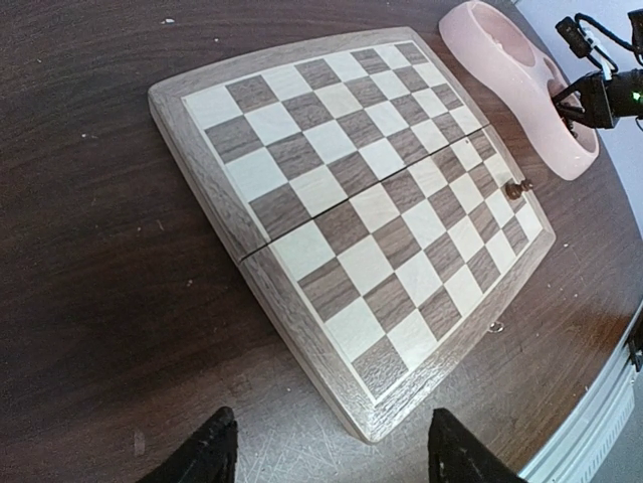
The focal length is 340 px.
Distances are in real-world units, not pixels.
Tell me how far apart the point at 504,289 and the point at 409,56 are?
0.242 m

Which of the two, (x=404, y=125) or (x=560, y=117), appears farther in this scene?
(x=560, y=117)

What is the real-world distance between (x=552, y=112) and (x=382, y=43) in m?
0.243

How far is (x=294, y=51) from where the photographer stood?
24.7 cm

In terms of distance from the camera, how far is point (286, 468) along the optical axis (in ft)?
0.624

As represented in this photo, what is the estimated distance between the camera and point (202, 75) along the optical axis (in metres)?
0.212

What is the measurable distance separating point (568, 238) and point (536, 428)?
237 mm

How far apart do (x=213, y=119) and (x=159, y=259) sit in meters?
0.099

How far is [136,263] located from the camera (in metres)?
0.191

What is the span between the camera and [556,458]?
27.2cm

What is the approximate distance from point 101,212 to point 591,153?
1.816 ft

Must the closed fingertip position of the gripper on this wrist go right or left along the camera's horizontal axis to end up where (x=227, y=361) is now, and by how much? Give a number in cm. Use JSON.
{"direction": "left", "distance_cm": 6.6}

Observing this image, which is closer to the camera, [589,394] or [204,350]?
[204,350]

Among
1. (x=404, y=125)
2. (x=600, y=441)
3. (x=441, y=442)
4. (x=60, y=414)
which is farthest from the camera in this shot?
(x=600, y=441)

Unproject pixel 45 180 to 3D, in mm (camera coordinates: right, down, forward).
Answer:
(-201, -50, 177)

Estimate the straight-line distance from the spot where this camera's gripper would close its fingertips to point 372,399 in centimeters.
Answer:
11.4

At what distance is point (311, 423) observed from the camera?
204 mm

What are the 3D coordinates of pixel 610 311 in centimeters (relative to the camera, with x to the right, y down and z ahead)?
(40.8, 8.7, 37.3)

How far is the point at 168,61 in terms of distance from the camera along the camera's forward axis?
23.2 centimetres

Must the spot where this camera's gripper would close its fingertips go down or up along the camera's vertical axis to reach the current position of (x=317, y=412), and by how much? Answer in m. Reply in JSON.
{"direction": "down", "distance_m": 0.053}

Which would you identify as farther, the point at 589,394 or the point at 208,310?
the point at 589,394

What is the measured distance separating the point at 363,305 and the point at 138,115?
0.215 m

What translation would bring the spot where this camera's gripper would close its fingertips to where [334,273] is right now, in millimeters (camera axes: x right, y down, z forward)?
(1, -40, 116)

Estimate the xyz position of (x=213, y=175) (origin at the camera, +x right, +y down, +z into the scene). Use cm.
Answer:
(-7.3, -4.7, 19.8)

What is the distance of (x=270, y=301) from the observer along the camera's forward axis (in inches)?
7.53

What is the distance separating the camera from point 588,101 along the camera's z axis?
30.6cm

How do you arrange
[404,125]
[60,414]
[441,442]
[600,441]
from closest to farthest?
1. [441,442]
2. [60,414]
3. [404,125]
4. [600,441]
